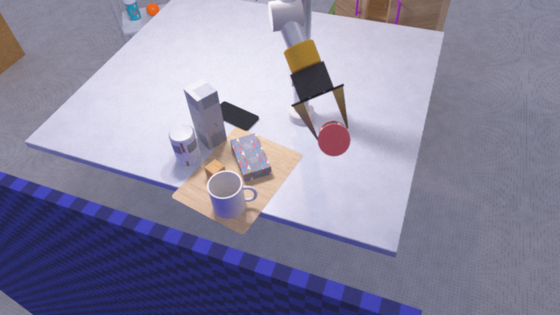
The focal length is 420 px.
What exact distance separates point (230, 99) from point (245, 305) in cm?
94.6

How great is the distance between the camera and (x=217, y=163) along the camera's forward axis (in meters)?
1.206

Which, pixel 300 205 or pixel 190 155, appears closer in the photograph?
pixel 300 205

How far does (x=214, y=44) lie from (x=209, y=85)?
0.549m

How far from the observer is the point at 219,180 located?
1136 millimetres

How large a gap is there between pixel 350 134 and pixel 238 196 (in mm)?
441

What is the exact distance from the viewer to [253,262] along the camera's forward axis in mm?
515

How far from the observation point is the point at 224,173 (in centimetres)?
112.1

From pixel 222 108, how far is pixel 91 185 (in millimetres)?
1161

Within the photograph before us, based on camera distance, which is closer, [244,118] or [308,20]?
[308,20]

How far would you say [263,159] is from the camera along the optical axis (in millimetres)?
1219

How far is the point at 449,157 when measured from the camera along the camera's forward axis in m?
2.213

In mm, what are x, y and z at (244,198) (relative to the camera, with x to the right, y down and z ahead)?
(-96, 111, 1134)

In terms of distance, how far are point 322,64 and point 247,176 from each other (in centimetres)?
42.9

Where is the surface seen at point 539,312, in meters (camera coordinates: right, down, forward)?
(1.037, 0.620, 1.670)

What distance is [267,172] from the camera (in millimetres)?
1211

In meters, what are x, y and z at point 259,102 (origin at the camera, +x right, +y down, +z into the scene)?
(-0.072, -0.190, 1.435)

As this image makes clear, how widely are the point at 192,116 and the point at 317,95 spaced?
1.551ft

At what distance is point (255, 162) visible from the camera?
3.978 ft

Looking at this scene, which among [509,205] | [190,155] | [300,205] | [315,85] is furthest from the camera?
[509,205]

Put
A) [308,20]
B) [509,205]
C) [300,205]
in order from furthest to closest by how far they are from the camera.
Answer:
1. [509,205]
2. [300,205]
3. [308,20]

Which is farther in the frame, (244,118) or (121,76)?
(121,76)

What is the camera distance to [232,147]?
1255 mm
